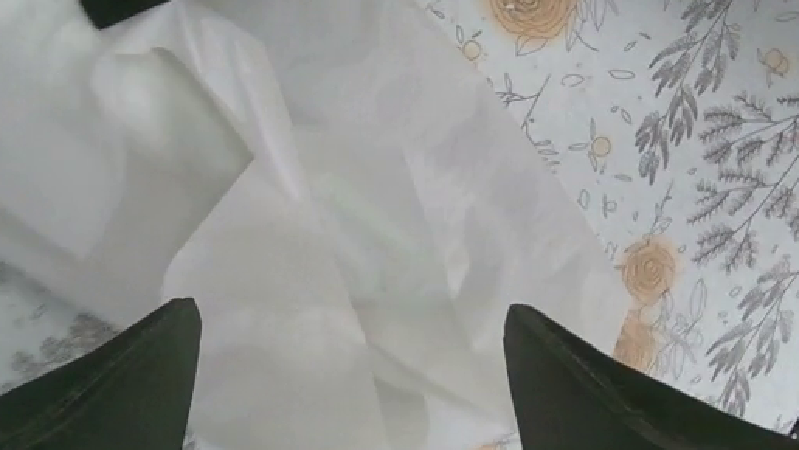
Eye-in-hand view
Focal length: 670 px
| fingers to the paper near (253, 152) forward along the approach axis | 10.7 centimetres. |
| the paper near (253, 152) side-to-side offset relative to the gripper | 4.1 centimetres to the left. |
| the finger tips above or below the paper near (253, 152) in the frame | Below. |
